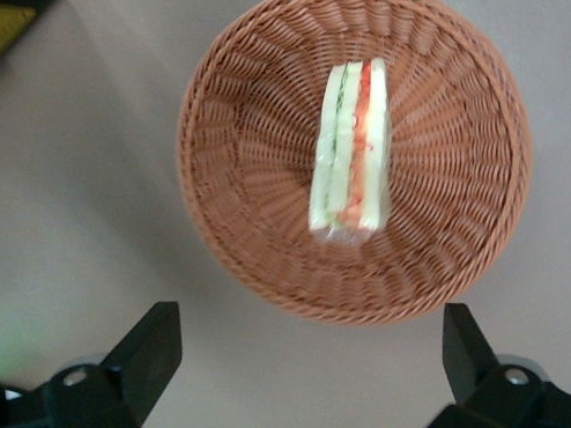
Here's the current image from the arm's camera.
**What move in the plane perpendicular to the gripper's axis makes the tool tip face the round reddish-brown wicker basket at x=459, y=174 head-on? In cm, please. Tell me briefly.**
Move the gripper 11.2 cm right and 0.5 cm up.

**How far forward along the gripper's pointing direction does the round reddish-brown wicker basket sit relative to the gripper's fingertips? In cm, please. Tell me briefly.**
24.1 cm along the approach axis.

